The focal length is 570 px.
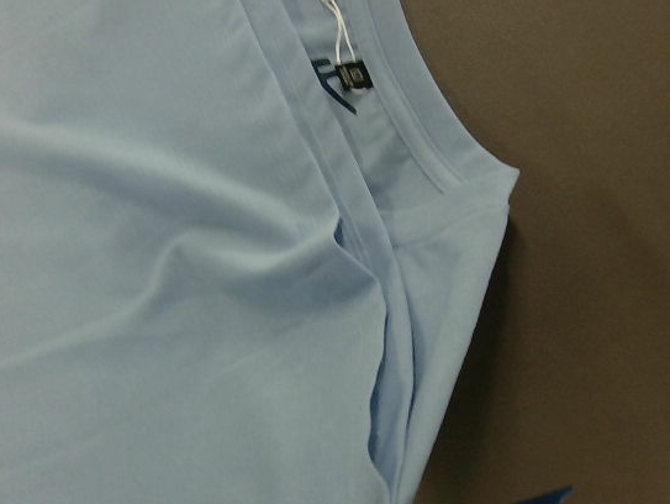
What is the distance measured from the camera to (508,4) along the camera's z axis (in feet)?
0.88

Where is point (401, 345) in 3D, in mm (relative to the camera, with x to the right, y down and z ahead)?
(29, 40, 247)

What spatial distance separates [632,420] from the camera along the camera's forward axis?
9.53 inches

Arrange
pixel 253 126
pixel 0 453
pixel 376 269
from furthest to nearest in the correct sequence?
1. pixel 0 453
2. pixel 253 126
3. pixel 376 269

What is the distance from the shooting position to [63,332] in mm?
326

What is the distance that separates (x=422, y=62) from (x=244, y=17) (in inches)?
4.03

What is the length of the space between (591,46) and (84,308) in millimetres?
294

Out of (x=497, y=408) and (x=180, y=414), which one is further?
(x=180, y=414)

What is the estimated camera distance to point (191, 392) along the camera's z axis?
30.1 cm

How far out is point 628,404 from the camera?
243mm

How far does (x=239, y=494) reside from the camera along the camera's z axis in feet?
0.91

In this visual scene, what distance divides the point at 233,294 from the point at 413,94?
13.6 centimetres

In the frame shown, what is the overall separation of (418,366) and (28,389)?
0.23 metres

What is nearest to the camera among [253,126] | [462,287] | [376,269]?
[462,287]

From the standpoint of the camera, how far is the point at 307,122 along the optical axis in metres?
0.29

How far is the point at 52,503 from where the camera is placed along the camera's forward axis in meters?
0.31

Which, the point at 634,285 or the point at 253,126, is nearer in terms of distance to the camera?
the point at 634,285

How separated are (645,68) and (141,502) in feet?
1.05

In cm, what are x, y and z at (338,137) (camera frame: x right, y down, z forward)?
(0.2, -5.8, 28.7)

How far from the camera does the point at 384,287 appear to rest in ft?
0.87

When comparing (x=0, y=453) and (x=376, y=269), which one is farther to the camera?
(x=0, y=453)

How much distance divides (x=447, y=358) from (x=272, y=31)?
0.19m

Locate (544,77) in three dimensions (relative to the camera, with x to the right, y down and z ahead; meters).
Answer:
(0.097, -0.081, 0.262)
